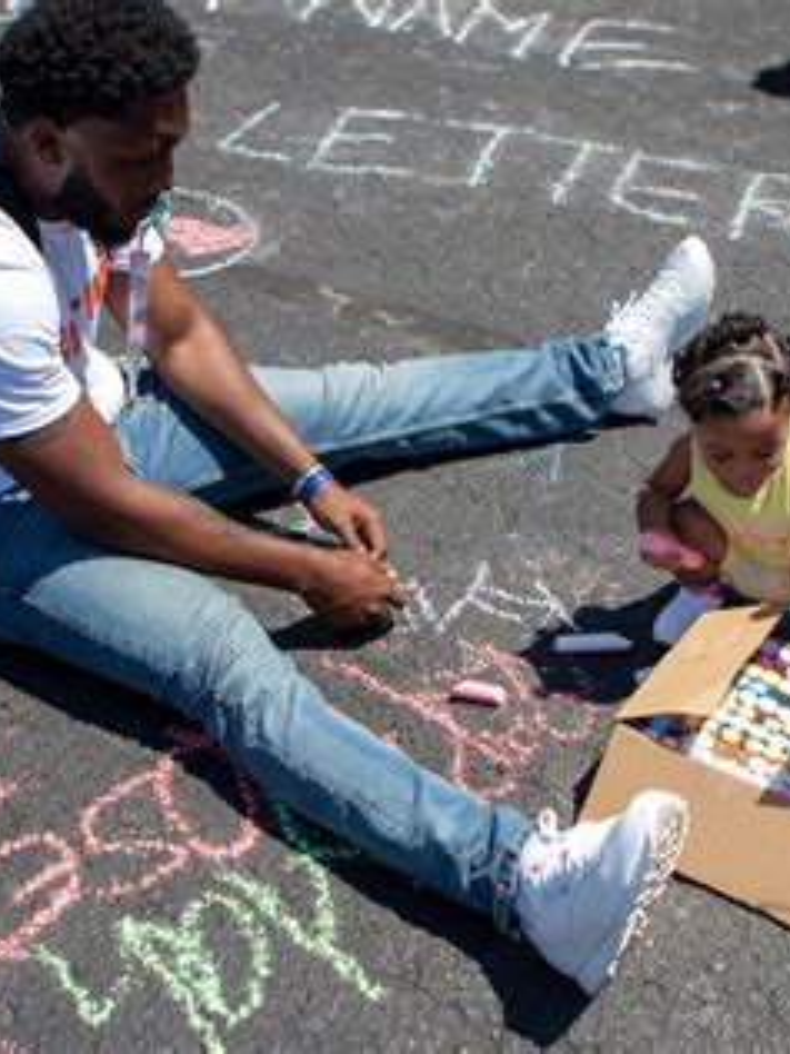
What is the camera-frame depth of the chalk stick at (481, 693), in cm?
331.6
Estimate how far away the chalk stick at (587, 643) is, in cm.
345.9
